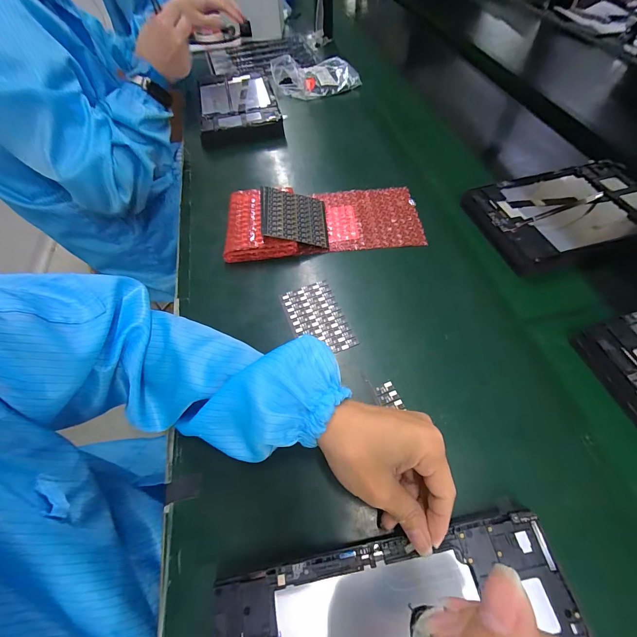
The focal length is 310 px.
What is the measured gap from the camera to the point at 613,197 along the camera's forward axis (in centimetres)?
42.9

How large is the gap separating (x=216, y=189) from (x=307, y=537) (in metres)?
0.506

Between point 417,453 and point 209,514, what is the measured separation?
0.636 feet

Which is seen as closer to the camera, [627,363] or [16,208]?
[627,363]

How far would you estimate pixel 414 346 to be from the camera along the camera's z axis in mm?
337

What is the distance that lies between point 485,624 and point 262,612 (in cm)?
17.9

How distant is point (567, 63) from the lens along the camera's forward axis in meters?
0.893

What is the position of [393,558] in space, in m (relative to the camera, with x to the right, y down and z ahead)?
(0.054, 0.174, 0.222)

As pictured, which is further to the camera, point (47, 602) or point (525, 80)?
point (525, 80)

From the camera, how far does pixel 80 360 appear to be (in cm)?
22.5

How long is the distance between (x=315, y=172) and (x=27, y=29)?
409mm

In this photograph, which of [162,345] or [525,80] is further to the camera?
[525,80]

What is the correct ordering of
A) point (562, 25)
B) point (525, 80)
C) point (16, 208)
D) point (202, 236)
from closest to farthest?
point (202, 236) < point (16, 208) < point (562, 25) < point (525, 80)

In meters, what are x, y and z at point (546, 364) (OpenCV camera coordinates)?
(0.240, 0.048, 0.322)

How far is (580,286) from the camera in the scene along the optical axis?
14.93 inches

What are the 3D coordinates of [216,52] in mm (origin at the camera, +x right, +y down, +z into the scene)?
(-278, -725, 835)

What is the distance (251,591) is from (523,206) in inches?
20.61

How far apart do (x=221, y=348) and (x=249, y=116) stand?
52.5 cm

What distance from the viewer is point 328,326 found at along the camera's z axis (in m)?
0.355

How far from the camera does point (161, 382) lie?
26.9 cm

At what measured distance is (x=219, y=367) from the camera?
24.9cm

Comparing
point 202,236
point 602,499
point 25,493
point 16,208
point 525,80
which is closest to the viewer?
point 25,493

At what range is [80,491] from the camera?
0.786 feet
